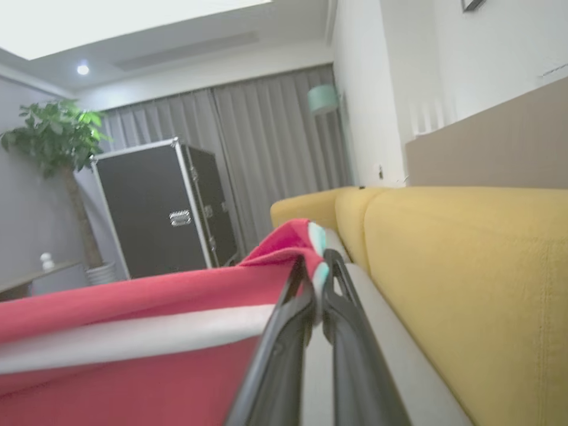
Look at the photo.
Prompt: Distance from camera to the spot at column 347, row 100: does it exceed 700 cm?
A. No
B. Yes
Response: A

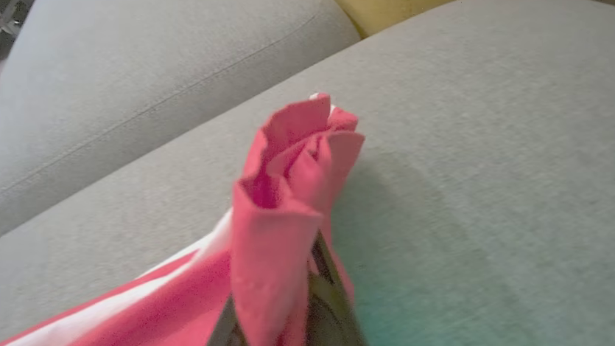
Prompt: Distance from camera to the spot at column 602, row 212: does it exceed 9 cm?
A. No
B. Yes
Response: B

